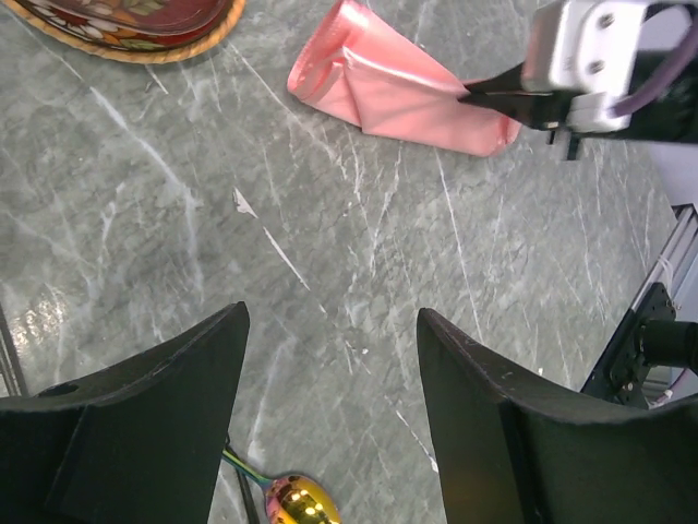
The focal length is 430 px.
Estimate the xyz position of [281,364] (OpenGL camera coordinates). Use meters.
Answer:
(-0.052, -0.078, -0.337)

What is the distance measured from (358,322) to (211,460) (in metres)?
0.266

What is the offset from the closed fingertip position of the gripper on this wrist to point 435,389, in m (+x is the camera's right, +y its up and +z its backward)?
(0.030, -0.017, 0.032)

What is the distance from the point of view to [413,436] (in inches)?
15.59

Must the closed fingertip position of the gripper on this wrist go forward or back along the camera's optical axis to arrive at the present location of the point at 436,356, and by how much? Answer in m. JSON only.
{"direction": "back", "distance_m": 0.034}

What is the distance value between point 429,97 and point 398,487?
34.5cm

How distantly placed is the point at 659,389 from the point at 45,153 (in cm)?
78.5

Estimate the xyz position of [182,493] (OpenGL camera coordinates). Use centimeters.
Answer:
(-3.7, -5.1, -9.4)

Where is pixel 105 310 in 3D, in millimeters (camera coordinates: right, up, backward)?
(-159, -30, -278)

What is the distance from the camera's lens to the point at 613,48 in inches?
7.97

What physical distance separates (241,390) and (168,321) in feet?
0.244

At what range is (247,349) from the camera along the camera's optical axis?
0.324m

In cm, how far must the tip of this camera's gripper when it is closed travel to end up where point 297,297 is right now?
20.2

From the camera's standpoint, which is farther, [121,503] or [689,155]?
[689,155]

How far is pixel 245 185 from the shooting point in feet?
1.091

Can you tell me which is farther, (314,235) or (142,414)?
(314,235)

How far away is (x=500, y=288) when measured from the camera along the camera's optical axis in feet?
1.538

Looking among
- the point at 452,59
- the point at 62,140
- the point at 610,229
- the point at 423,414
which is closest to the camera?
the point at 62,140

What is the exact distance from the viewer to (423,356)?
13.5 cm

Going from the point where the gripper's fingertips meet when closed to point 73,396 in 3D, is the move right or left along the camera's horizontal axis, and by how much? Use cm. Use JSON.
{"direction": "left", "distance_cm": 3.9}

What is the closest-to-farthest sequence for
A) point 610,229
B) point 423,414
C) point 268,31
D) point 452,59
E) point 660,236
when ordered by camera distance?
1. point 268,31
2. point 423,414
3. point 452,59
4. point 610,229
5. point 660,236

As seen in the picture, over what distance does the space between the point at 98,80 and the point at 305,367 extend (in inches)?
10.05

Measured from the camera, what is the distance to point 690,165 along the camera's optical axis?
68.6 cm

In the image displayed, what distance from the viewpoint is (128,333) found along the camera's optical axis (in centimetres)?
28.4

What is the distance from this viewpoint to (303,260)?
0.353 m

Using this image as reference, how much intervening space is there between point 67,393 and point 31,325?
23.6cm
